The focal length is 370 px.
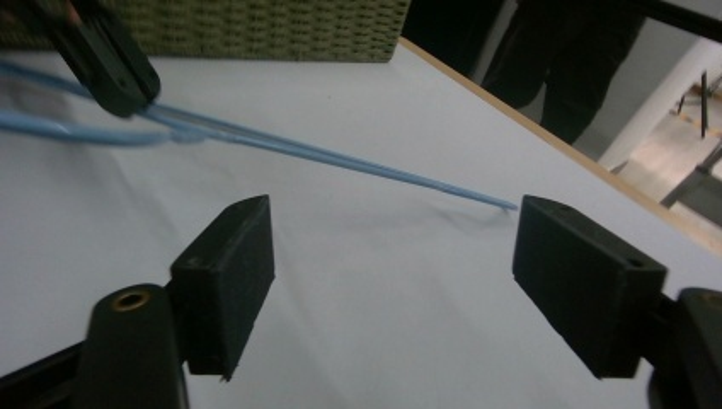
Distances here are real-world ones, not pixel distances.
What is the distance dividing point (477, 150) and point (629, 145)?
189.0 centimetres

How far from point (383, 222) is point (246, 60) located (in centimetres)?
23.3

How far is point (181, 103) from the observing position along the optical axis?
275 mm

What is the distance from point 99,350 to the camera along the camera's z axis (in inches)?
2.07

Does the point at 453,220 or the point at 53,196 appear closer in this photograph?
the point at 53,196

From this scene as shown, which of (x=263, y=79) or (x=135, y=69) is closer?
(x=135, y=69)

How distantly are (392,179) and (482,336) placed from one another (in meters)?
0.128

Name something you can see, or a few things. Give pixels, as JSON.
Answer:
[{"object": "hanger", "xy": [341, 157]}]

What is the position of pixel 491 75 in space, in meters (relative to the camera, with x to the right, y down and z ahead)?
(0.472, -0.462, 1.330)

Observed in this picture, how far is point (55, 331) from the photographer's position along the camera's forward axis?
0.454ft

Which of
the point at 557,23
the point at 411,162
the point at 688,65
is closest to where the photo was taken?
the point at 411,162

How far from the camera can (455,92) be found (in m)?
0.455

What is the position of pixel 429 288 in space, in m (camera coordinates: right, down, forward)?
(0.039, 0.047, 0.206)

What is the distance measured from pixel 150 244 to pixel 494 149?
30.8cm

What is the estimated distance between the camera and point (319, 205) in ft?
0.762

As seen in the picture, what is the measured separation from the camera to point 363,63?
0.446m

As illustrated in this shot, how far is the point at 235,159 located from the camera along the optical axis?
24.4 centimetres

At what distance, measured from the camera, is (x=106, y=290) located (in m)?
0.156
